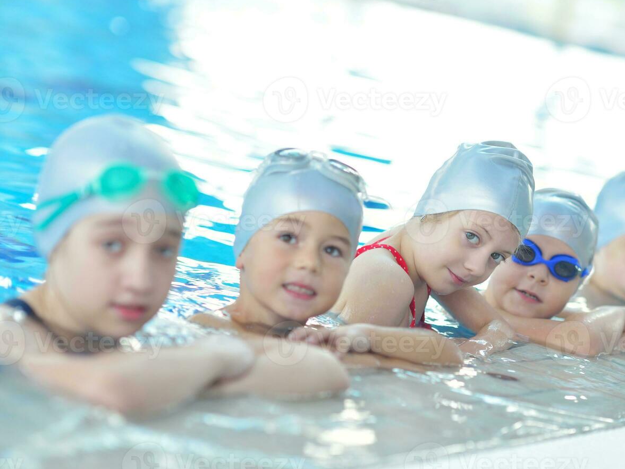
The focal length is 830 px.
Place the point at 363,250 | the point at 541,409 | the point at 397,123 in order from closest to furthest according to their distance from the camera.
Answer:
the point at 541,409 < the point at 363,250 < the point at 397,123

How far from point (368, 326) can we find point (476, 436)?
2.53 feet

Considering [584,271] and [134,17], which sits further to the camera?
[134,17]

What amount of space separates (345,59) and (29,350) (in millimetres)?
12664

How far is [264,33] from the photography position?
51.6 ft

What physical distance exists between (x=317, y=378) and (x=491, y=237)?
54.4 inches

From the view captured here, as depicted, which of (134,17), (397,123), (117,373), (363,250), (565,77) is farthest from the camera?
(565,77)

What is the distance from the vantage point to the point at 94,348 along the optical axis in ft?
8.59

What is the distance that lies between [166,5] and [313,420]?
16055 millimetres

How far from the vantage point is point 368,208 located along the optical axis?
6793mm

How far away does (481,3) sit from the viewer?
81.2 ft

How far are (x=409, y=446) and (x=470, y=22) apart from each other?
2366 cm

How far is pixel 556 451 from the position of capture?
2512 millimetres

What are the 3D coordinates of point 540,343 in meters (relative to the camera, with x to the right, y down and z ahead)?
(1.13, 0.54, 4.13)

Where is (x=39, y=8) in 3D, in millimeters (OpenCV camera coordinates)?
(-4155, -3436, 12758)

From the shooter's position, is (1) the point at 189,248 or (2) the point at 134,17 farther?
(2) the point at 134,17

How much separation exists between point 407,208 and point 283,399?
4.52 meters

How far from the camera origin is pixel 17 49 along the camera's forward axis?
9673mm

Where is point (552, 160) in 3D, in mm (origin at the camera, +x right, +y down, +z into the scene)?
(3097, -957, 10728)

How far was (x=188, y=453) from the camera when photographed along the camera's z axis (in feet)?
6.51

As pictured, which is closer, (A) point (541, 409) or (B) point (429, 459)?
(B) point (429, 459)

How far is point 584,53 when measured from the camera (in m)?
22.3

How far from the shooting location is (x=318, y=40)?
632 inches
